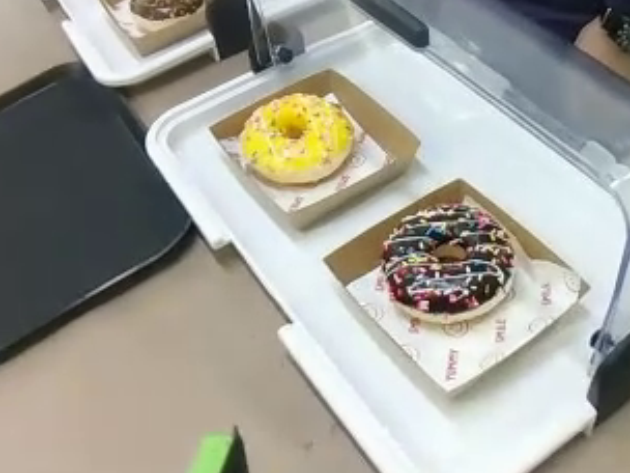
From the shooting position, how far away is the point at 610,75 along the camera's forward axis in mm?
398

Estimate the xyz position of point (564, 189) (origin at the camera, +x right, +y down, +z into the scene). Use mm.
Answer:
(202, -38, 580)

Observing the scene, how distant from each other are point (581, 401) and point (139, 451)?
29.6cm

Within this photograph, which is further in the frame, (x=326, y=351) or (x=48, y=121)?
(x=48, y=121)

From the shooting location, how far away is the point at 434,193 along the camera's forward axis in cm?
55.9

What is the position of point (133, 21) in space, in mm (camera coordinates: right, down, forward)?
(-219, -250, 842)

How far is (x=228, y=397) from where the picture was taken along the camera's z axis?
1.681 feet

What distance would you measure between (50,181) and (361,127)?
0.303 m

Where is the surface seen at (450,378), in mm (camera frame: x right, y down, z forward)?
(88, 94, 482)

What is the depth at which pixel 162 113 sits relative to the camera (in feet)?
2.420

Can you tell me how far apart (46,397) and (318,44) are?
41.9cm

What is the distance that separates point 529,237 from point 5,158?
1.724ft

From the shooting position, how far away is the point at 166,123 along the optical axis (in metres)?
0.682

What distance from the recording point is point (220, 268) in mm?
588

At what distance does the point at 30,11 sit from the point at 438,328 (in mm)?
727

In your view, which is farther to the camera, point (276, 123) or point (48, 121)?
point (48, 121)

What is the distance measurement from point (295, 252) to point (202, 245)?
0.081m

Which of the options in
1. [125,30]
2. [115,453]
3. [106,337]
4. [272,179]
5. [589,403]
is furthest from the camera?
[125,30]

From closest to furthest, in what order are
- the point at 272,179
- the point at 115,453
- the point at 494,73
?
the point at 494,73 → the point at 115,453 → the point at 272,179

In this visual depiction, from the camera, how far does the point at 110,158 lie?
69.8cm

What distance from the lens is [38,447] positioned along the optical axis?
0.506 metres

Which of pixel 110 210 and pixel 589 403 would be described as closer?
pixel 589 403

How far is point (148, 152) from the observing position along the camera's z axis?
65.7 cm
